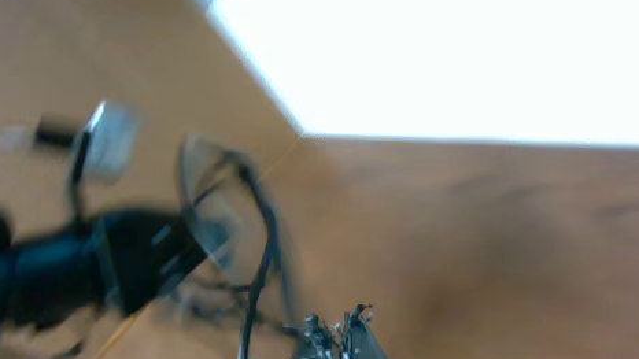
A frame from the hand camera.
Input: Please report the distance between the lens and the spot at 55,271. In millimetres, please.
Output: about 257 mm
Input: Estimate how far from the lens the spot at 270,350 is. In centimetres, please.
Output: about 59.9 cm
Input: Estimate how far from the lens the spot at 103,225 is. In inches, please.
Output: about 10.5 in
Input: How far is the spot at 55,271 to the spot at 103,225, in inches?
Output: about 1.5 in
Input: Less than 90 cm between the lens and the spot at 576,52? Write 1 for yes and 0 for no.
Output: 1
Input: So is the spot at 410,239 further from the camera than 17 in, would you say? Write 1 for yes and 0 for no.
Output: 1
